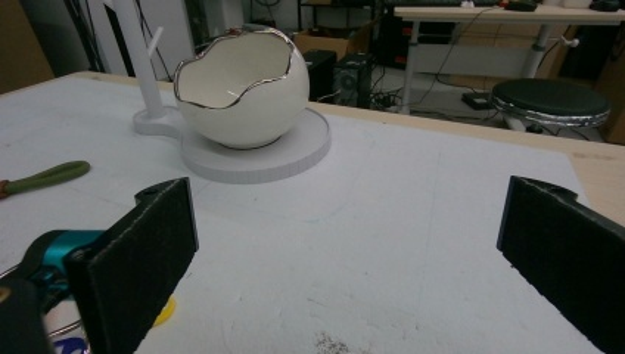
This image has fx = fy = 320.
The image puts point 518,117 at a depth of 94 centimetres.
Comparing how far point 271,317 and point 276,16 are from the camera, the nearer is point 271,317.
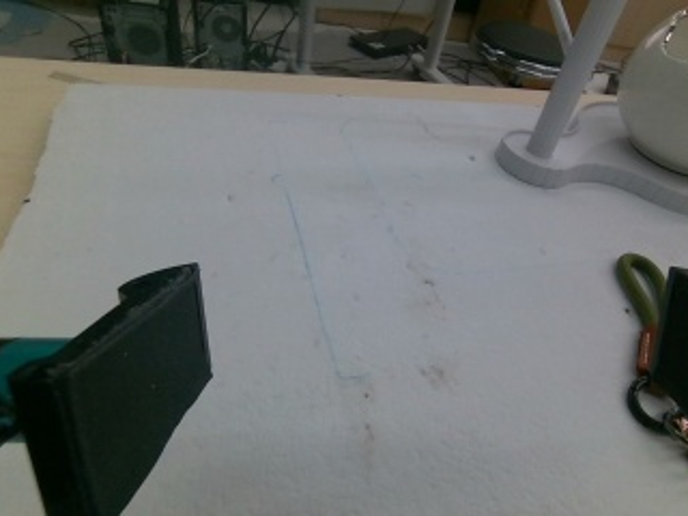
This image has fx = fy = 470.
The image puts point 418,416 at a depth of 19 centimetres.
Comparing how far point 366,325 and point 340,123 are from the camera, the nearer is point 366,325.
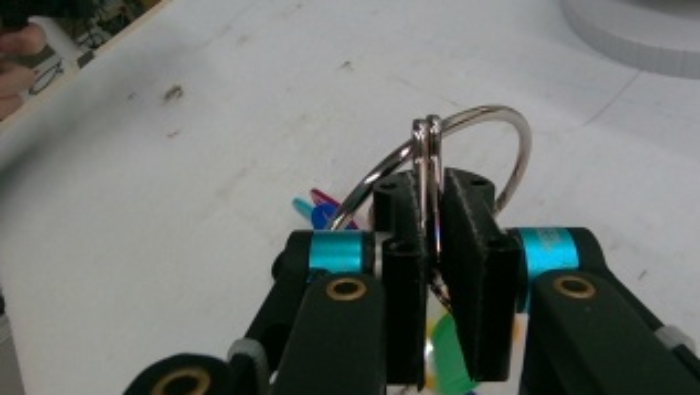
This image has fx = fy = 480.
The image puts point 73,380 at a depth of 25 centimetres.
Comparing how far point 195,38 and point 107,279 are from the camera, the nearer is point 107,279.
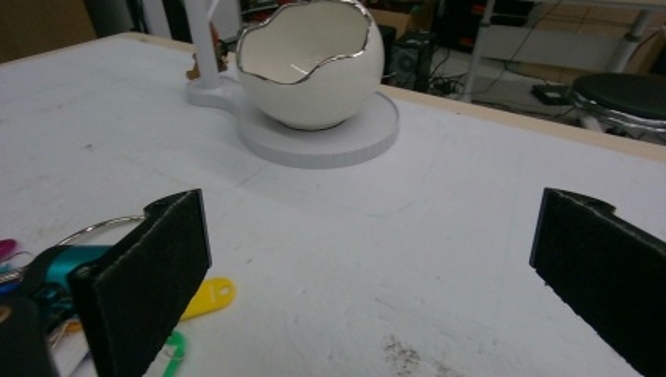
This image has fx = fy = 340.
The image puts point 316,117 at a depth of 29 centimetres.
Comparing how far point 230,120 and point 486,190 are from the camera, the nearer is point 486,190.
